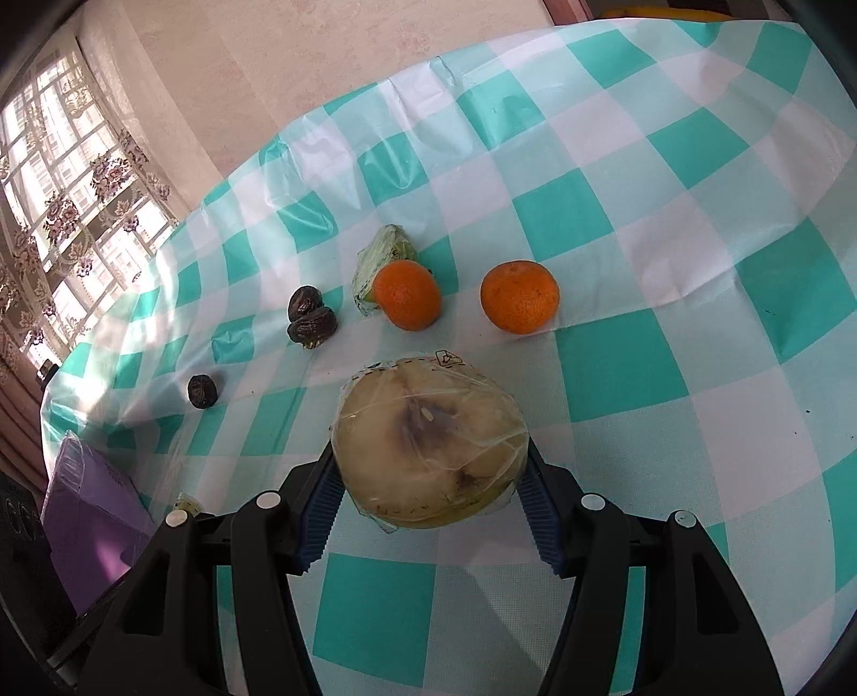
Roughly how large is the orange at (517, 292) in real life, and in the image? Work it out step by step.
True size: about 3.7 cm
Edge pixels: (499, 265), (539, 326)
Apparent size = sqrt((539 - 499)^2 + (326 - 265)^2) = 73 px
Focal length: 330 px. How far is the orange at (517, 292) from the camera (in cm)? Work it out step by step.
Depth = focal length * true size / apparent size = 330 * 3.7 / 73 = 16.7 cm
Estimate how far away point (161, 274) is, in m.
0.374
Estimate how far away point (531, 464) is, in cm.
9.3
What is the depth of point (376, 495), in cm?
8.8
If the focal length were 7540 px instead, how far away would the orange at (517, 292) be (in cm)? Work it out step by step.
Depth = focal length * true size / apparent size = 7540 * 3.7 / 73 = 382.2 cm
